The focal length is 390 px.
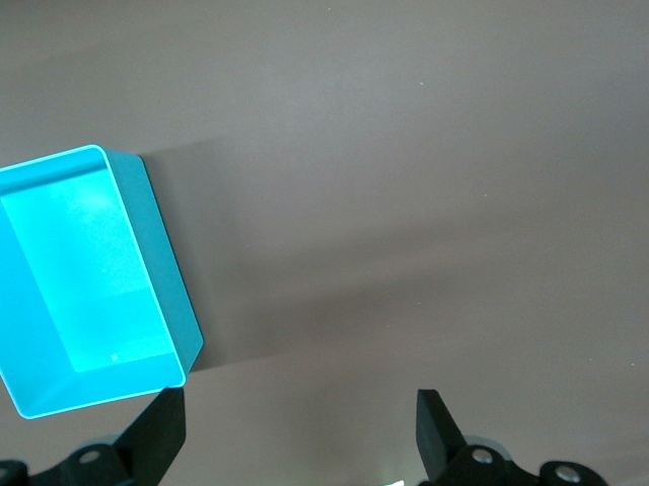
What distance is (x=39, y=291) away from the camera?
0.59 meters

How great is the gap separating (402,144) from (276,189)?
0.18m

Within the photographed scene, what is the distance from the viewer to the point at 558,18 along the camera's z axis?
49.2cm

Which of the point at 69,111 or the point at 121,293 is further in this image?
the point at 121,293

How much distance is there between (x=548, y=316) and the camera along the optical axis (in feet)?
1.91

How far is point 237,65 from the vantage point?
516mm

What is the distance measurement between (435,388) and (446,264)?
20.2 centimetres

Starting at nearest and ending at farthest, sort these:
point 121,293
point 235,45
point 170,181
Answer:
point 235,45, point 170,181, point 121,293

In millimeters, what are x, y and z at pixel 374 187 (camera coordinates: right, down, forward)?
(65, -83, 547)

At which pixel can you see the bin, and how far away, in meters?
(166,278), 0.531 meters

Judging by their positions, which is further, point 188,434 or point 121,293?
point 188,434

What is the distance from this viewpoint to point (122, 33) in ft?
1.68

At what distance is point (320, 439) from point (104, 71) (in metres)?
0.64

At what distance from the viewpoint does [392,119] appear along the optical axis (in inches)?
20.69

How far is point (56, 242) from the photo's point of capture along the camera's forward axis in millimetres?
577

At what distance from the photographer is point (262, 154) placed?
0.54 m

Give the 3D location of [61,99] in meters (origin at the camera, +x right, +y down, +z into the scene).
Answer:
(-0.364, -0.202, 0.532)
